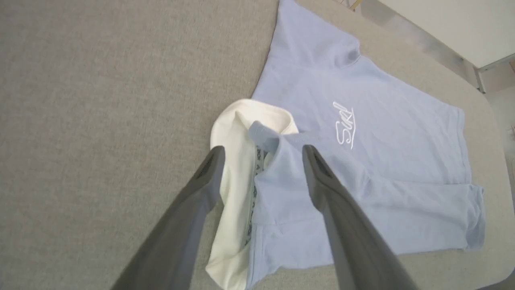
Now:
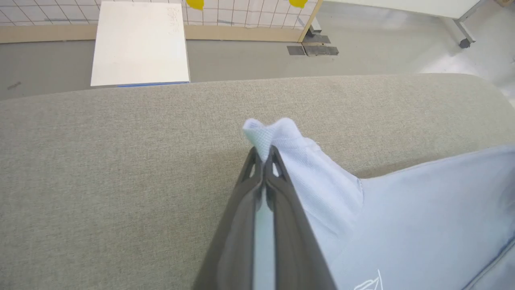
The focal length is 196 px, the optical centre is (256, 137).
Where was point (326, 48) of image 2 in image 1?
hidden
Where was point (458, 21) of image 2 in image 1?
[477, 70]
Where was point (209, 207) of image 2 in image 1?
[263, 23]
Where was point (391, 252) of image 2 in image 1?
[371, 122]
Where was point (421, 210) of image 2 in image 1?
[401, 114]
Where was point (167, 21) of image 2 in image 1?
out of view
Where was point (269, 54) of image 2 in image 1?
hidden
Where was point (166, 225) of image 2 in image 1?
[232, 16]
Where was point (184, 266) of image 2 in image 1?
[237, 43]
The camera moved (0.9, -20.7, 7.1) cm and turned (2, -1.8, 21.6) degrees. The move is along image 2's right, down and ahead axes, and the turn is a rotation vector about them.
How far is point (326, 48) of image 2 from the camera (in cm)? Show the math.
In image 1: hidden, so can't triangulate
Depth by eye ~ 85.2 cm
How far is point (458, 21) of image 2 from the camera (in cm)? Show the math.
In image 1: (477, 70)
Lens distortion: too large to triangulate
Depth by eye ~ 116.8 cm
